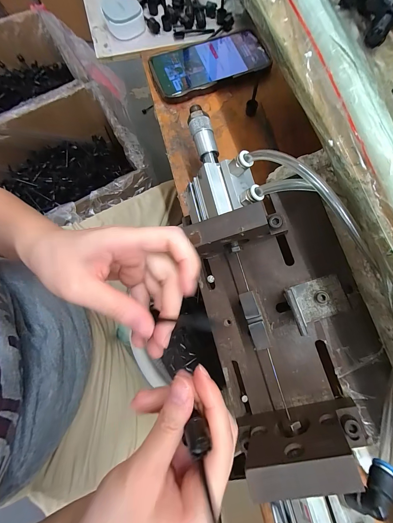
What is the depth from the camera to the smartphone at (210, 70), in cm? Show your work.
Edges: (153, 82), (265, 49)
True size across the line of sight ~ 16.4 cm
Apparent size = sqrt((265 - 153)**2 + (82 - 49)**2) = 117 px
Focal length ~ 240 px
Distance = focal length * true size / apparent size = 240 * 16.4 / 117 = 33.6 cm
